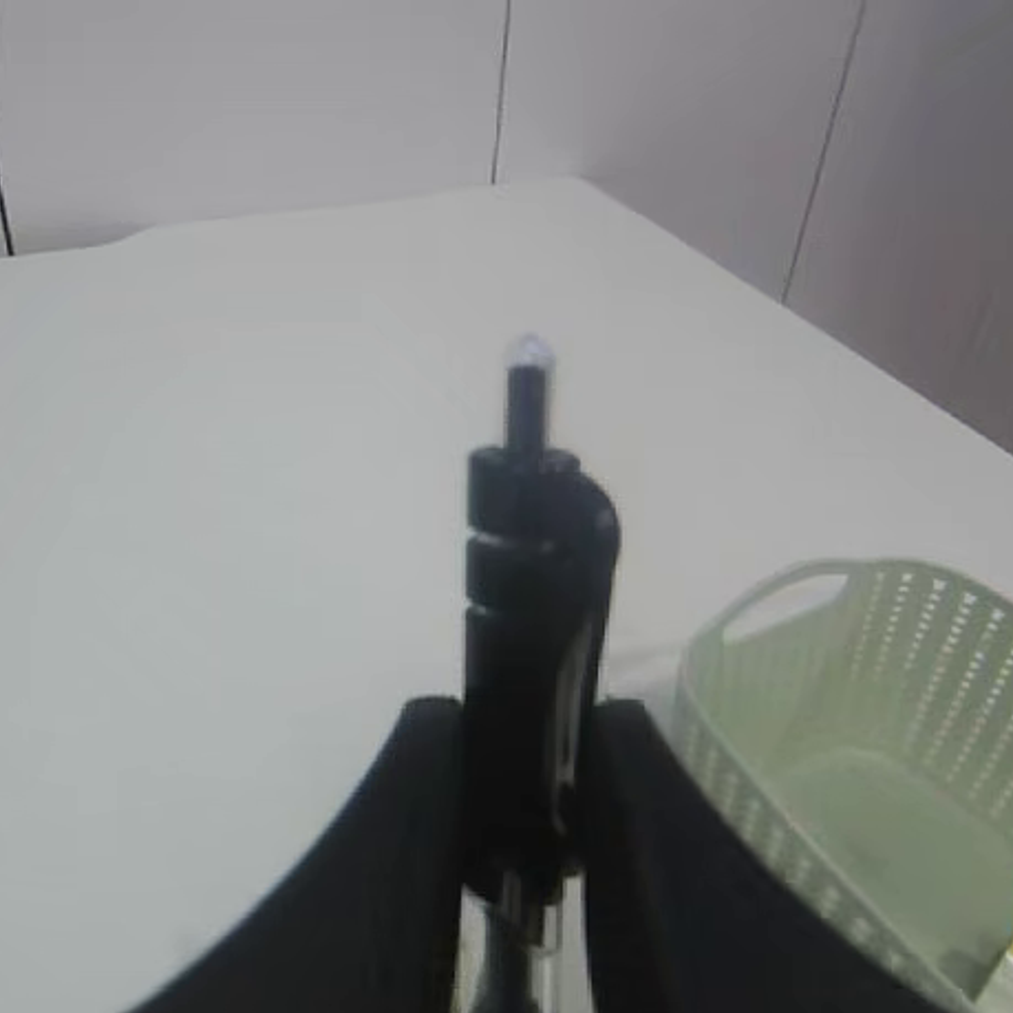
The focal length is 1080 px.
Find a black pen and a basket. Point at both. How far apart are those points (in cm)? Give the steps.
Black pen: at (526, 641), depth ≈ 10.8 cm
Basket: at (835, 665), depth ≈ 45.1 cm
Gap in the image plane ≈ 14.6 cm
Depth gap = 45.1 - 10.8 = 34.3 cm
Straight-line distance = sqrt(gap in the image plane^2 + depth gap^2) = sqrt(14.6^2 + 34.3^2) = 37.3 cm
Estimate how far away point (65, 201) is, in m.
0.791
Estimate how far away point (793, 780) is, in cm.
45.4
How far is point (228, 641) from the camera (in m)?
0.487
